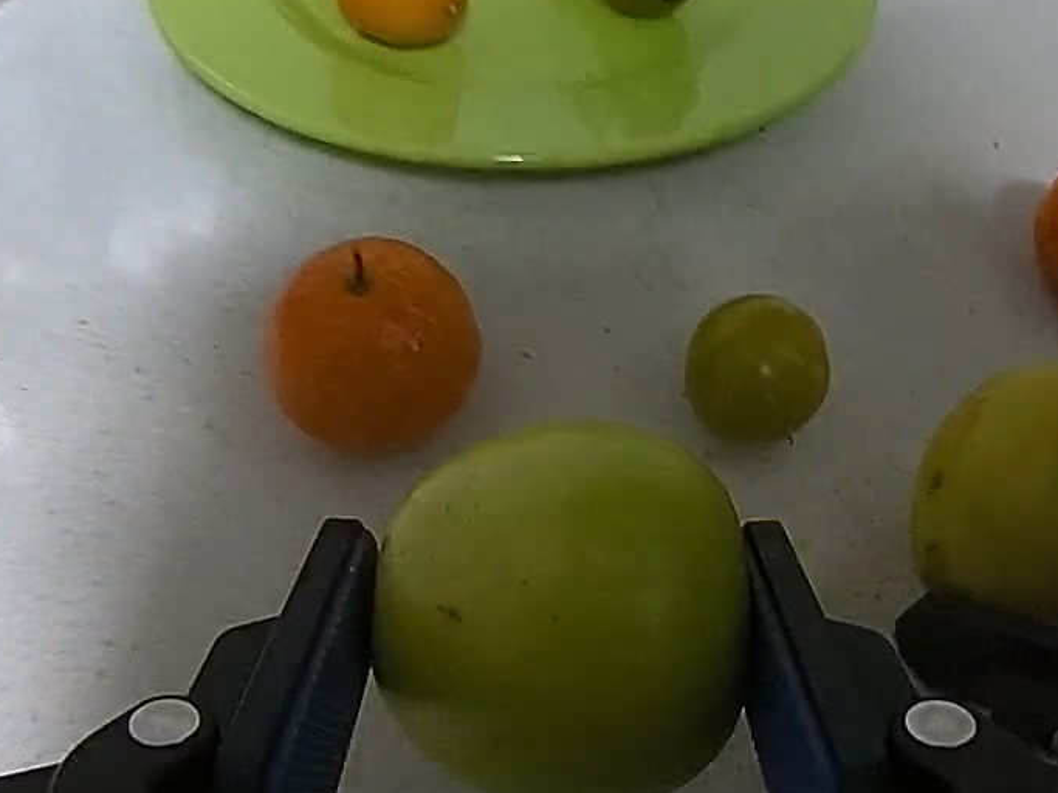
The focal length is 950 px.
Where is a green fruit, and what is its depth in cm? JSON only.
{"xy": [564, 589], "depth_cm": 9.6}
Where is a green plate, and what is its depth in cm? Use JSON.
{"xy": [547, 78], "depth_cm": 24.8}
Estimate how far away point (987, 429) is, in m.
0.140
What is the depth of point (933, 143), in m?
0.252
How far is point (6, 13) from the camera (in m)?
0.267
